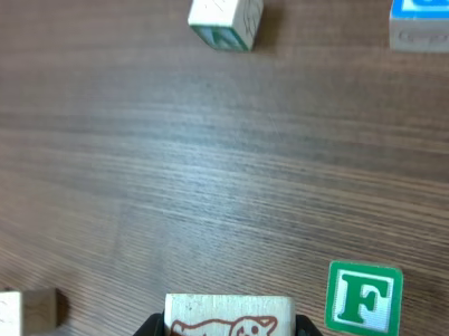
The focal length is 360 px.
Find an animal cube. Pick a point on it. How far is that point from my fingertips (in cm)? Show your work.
Where the fingertips would meet: at (230, 332), depth ≈ 9.5 cm
Animal cube: at (223, 20), depth ≈ 20.2 cm
Forward = object depth - fingertip depth = 20.2 - 9.5 = 10.7 cm
Right of the fingertips ≈ -0.4 cm
Down from the fingertips ≈ -13.5 cm
Distance = √(forward² + right² + down²) = √(10.7² + (-0.4)² + (-13.5)²) = 17.2 cm
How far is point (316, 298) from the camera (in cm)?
19.1
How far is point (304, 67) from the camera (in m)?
0.209
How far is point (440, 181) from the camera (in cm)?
17.3
